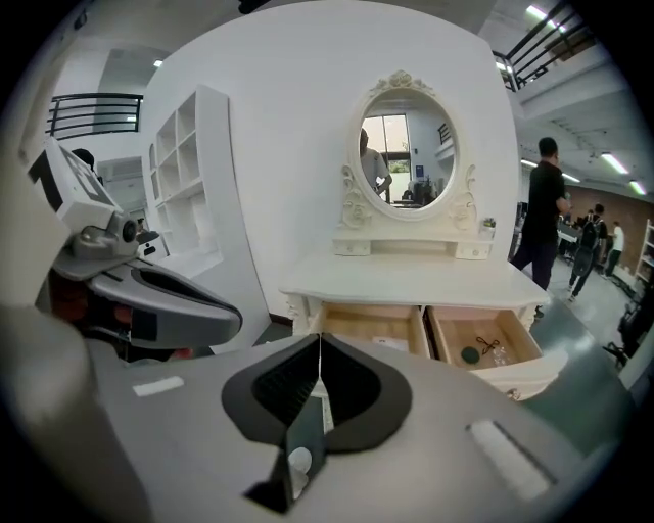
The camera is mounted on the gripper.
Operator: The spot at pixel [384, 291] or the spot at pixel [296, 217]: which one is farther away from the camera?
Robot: spot at pixel [296, 217]
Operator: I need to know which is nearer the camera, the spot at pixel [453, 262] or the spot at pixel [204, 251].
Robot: spot at pixel [453, 262]
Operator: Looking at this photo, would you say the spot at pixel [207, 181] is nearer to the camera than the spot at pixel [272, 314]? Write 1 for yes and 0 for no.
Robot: 1
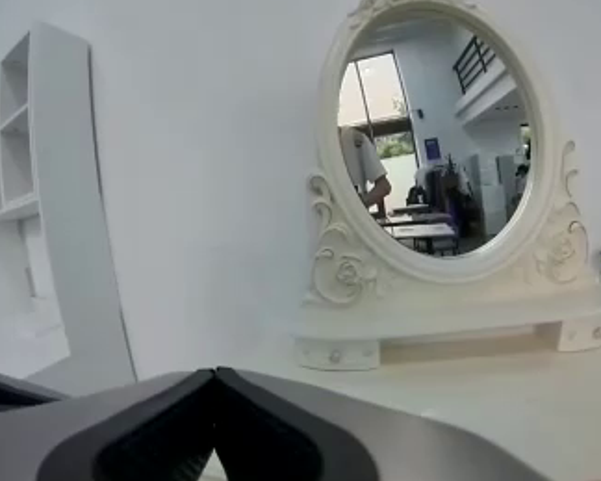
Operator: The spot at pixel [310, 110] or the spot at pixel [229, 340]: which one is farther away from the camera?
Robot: spot at pixel [229, 340]
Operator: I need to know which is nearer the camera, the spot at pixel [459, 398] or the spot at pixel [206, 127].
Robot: spot at pixel [459, 398]
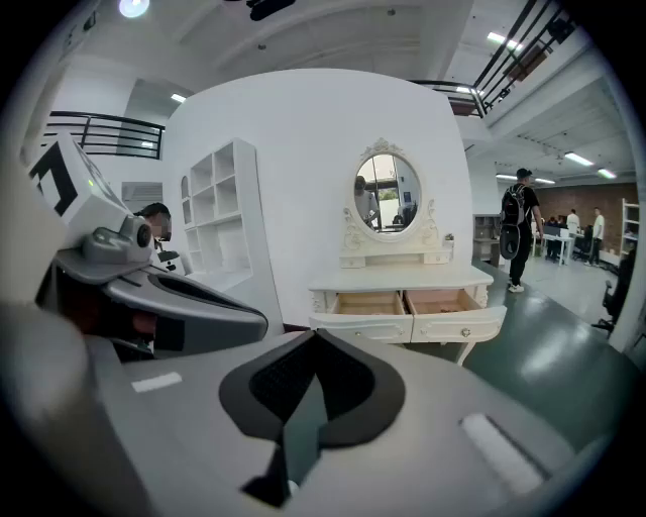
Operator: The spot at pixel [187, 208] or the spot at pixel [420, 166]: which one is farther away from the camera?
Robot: spot at pixel [187, 208]
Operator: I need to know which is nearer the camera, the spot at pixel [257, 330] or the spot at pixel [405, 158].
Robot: spot at pixel [257, 330]
